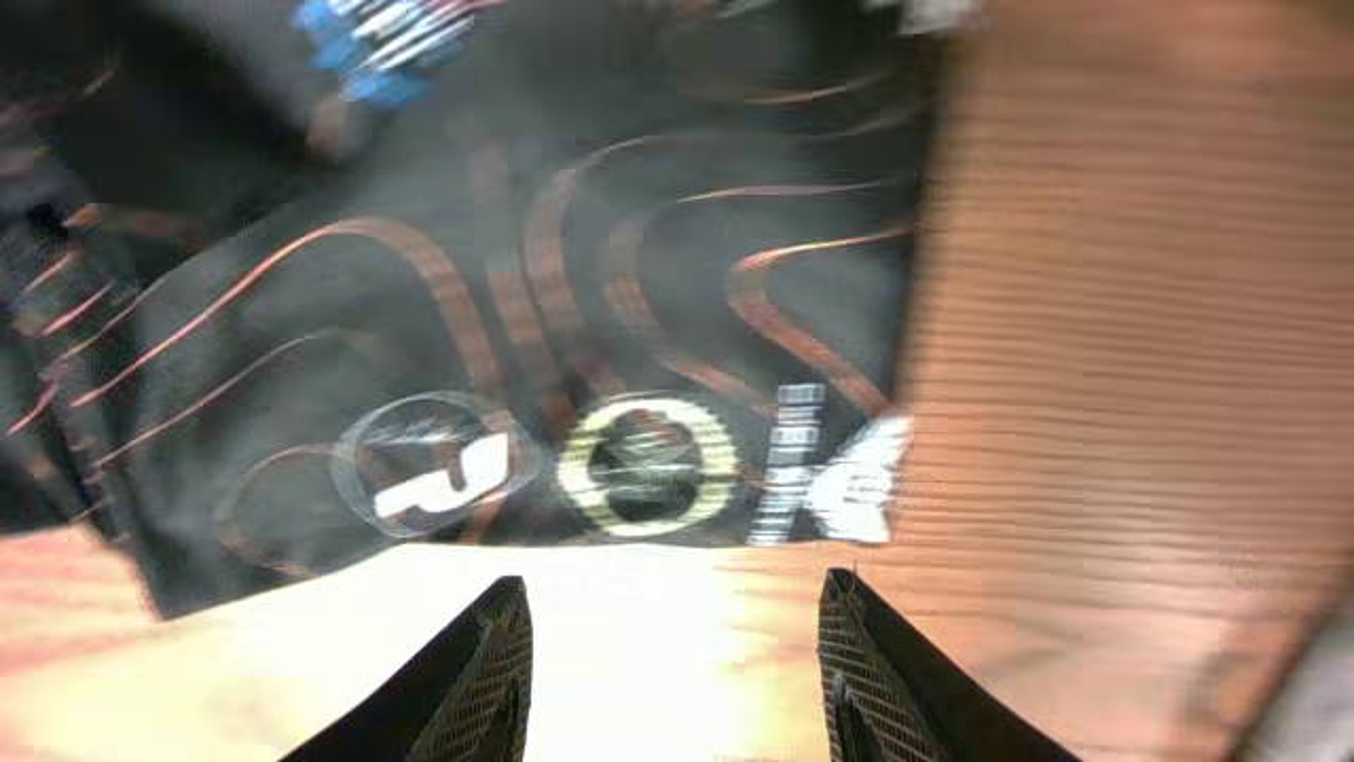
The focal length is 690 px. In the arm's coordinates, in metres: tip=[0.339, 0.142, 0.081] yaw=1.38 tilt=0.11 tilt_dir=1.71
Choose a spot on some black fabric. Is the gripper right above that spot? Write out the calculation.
Black fabric: pixel (584, 282)
Where the gripper would land: (635, 377)
Offset right in the image ≈ -0.012 m
Offset up in the image ≈ 0.025 m
Image right, in the arm's axes = (cos(yaw), sin(yaw)) = (cos(1.38), sin(1.38)) = (0.190, 0.982)
Image up, in the arm's axes = (-sin(yaw), cos(yaw)) = (-0.982, 0.190)
Move = offset right × image right + offset up × image up = -0.012 × (0.190, 0.982) + 0.025 × (-0.982, 0.190) = (-0.027, -0.007) m
Target = tip + move = (0.339, 0.142) + (-0.027, -0.007) = (0.312, 0.135) m
Distance to move = √((-0.027)² + (-0.007)²) = 0.028 m
Lined up (within 0.02 m)? 0.028 ≥ 0.02, so no
